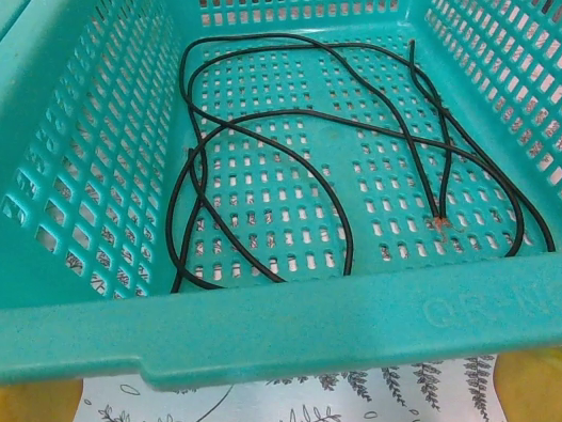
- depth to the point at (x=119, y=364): 6.6 cm
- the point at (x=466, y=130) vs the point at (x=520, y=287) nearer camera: The point at (x=520, y=287)
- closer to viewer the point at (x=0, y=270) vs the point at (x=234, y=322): The point at (x=234, y=322)
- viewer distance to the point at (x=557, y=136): 20.8 cm
